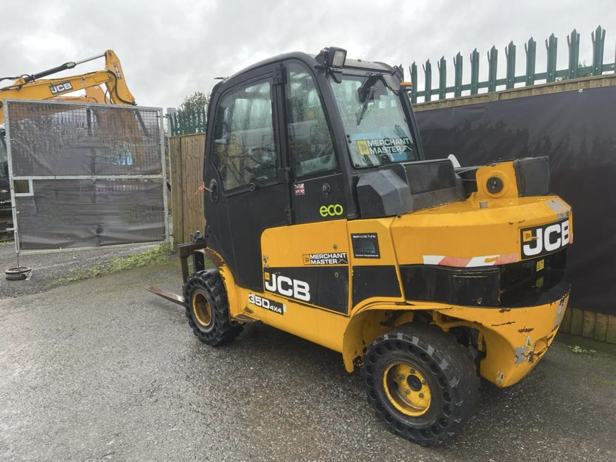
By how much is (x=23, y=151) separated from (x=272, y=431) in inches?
235

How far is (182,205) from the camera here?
8570 millimetres

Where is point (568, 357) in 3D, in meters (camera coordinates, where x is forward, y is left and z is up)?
(3.80, -2.33, -1.13)

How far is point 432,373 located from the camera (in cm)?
249

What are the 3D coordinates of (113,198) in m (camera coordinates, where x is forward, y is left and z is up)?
(7.09, 3.24, 0.54)

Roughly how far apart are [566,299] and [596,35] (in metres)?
2.63

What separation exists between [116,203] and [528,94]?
6175 millimetres

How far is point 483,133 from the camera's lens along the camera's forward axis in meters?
4.32

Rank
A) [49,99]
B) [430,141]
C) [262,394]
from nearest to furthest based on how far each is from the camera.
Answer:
[262,394], [430,141], [49,99]

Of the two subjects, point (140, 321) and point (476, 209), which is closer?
point (476, 209)

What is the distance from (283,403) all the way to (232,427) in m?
0.44

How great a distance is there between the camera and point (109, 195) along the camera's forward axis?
705 centimetres

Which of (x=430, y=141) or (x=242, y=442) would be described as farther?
(x=430, y=141)

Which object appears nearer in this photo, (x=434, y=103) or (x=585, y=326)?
(x=585, y=326)

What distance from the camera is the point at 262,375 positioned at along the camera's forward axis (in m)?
3.64

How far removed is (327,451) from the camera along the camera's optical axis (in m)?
2.65

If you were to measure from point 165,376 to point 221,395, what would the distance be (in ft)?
2.17

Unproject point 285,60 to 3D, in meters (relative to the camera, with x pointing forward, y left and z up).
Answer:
(3.11, 0.17, 1.24)

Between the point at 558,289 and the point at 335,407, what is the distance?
5.66 feet

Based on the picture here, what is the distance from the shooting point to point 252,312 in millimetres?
3791

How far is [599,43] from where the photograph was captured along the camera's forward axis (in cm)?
385

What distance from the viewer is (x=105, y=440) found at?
9.34 ft

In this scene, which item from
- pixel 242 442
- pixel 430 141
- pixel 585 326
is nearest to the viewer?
pixel 242 442
